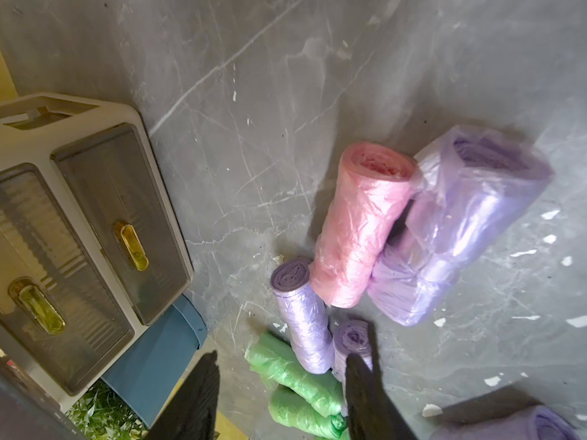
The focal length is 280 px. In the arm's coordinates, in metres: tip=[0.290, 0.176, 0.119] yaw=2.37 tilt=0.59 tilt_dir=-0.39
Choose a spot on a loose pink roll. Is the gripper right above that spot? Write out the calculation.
Loose pink roll: at (360, 224)
Where the gripper would land: (357, 225)
Offset right in the image ≈ 0.001 m
Offset up in the image ≈ 0.001 m
Image right, in the arm's axes = (cos(yaw), sin(yaw)) = (cos(2.37), sin(2.37)) = (-0.717, 0.697)
Image up, in the arm's axes = (-sin(yaw), cos(yaw)) = (-0.697, -0.717)
Move = offset right × image right + offset up × image up = 0.001 × (-0.717, 0.697) + 0.001 × (-0.697, -0.717) = (-0.001, 0.000) m
New position = tip + move = (0.290, 0.176) + (-0.001, 0.000) = (0.289, 0.176) m
Distance to move = √((-0.001)² + 0.000²) = 0.001 m
Lined up (within 0.02 m)? 0.001 < 0.02, so yes
